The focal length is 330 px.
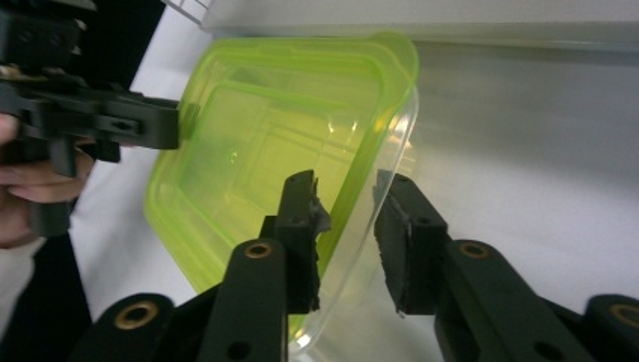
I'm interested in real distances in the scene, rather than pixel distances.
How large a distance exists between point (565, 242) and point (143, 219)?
1.059 ft

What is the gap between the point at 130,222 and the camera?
13.04 inches

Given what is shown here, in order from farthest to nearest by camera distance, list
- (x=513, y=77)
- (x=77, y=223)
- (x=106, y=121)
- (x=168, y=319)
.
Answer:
(x=77, y=223)
(x=106, y=121)
(x=513, y=77)
(x=168, y=319)

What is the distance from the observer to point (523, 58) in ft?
0.405

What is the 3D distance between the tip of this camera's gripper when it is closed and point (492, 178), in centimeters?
5.6

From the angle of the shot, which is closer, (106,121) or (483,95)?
(483,95)

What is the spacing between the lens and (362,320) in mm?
138

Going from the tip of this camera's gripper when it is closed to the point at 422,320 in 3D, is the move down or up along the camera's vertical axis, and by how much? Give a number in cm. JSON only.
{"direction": "down", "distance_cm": 4.6}

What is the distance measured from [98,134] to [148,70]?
0.300 metres

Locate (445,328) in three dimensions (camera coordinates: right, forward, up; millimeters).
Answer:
(27, 69, -31)

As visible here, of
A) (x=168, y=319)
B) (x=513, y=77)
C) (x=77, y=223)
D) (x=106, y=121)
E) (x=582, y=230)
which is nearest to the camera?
(x=168, y=319)

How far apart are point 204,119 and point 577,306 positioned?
19.4 cm

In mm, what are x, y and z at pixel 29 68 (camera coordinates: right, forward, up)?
(-187, 210, 72)

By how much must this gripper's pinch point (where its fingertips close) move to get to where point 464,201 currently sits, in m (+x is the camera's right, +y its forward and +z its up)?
(0.047, 0.012, -0.001)

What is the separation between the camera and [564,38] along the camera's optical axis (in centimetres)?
10.9

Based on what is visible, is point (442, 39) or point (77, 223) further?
point (77, 223)

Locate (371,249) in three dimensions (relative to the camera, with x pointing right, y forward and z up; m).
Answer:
(0.023, 0.145, -0.030)

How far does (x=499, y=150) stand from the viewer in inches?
4.76

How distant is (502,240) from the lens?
11.2 cm

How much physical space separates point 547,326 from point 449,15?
0.124 meters

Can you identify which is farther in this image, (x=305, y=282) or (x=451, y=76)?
(x=451, y=76)

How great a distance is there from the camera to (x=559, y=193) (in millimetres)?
105

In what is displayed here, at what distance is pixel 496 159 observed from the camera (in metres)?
0.121

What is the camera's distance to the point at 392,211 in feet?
0.274

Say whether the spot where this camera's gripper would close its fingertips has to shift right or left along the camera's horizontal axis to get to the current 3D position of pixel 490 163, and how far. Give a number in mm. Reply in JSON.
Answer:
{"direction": "right", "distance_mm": 55}

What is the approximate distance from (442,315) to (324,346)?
0.091 m

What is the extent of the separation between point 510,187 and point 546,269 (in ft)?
0.094
